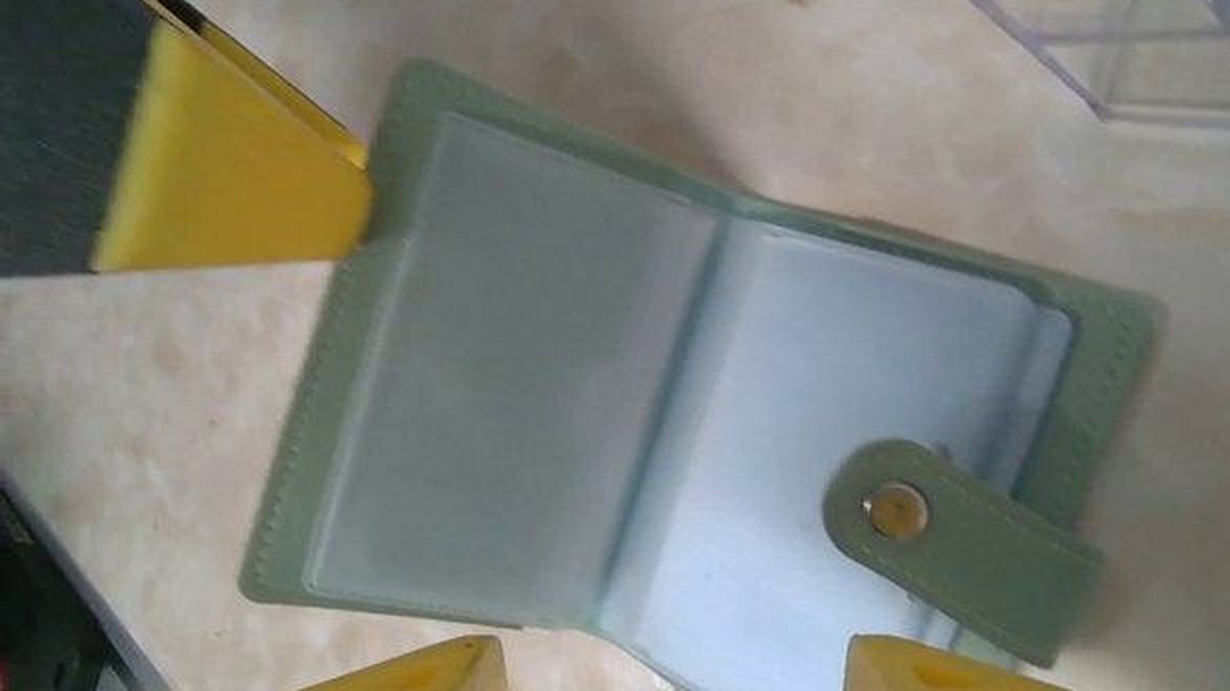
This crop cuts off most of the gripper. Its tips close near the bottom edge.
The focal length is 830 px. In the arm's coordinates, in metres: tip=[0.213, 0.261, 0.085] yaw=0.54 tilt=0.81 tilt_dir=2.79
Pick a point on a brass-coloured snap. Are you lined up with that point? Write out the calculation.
Brass-coloured snap: at (895, 507)
Going straight down, the gripper lands at: (892, 599)
Error right in the picture: about 0.011 m
Error up in the picture: about 0.018 m
Picture right, in the arm's axes = (cos(yaw), sin(yaw)) = (cos(0.54), sin(0.54)) = (0.858, 0.514)
Picture up, in the arm's axes = (-sin(yaw), cos(yaw)) = (-0.514, 0.858)
Move = error right * picture right + error up * picture up = 0.011 * (0.858, 0.514) + 0.018 * (-0.514, 0.858) = (0.000, 0.021) m
Target = tip + move = (0.213, 0.261) + (0.000, 0.021) = (0.213, 0.282) m
Length of the move = sqrt(0.000^2 + 0.021^2) = 0.021 m
Lined up (within 0.02 m)? 0.021 >= 0.02, so no
